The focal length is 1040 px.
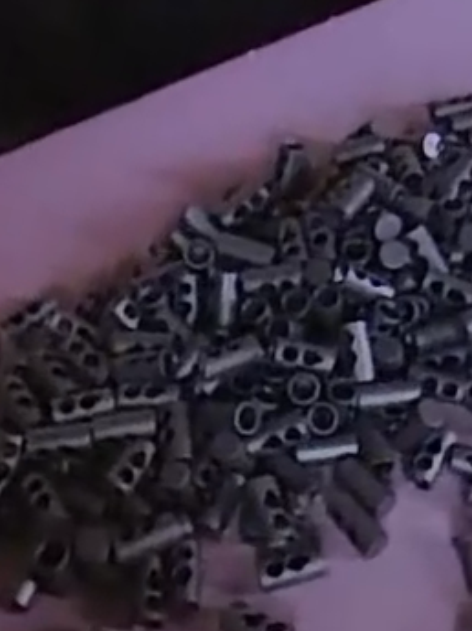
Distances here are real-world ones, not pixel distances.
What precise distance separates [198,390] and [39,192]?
0.385 feet

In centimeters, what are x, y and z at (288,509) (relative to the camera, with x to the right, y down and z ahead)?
(1.4, 5.3, 28.4)

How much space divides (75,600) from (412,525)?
3.71 inches

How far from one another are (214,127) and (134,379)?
12.6cm

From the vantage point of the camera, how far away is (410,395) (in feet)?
0.994

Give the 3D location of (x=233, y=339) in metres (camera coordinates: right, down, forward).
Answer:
(-0.001, 0.007, 0.312)

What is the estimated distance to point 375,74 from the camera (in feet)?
1.322

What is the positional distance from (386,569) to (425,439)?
1.57 inches

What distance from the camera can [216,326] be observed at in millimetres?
320

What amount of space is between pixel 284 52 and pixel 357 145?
72 millimetres

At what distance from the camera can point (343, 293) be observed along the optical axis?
1.033ft

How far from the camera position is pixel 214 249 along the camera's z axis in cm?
33.3

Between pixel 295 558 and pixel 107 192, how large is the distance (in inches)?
6.34

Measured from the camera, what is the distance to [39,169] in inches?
15.32

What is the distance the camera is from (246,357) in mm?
306

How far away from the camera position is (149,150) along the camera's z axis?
15.34 inches

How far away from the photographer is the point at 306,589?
28.3 cm

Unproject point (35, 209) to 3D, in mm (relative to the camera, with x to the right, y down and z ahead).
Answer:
(-71, -38, 382)
